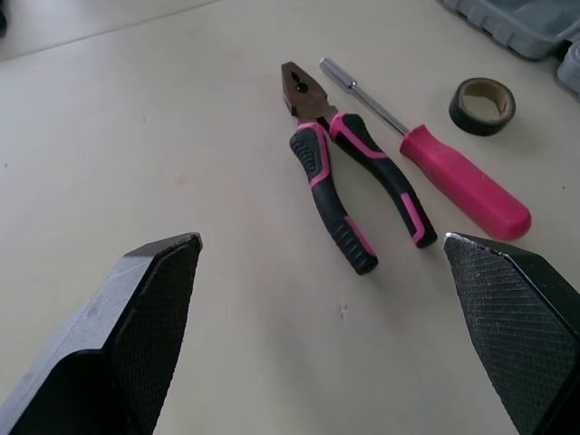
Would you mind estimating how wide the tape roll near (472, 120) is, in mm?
39
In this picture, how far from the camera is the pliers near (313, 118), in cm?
23.4
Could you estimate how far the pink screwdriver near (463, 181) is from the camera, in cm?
20.6
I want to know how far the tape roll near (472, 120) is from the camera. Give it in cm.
23.5
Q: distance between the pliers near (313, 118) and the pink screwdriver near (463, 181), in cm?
10.0
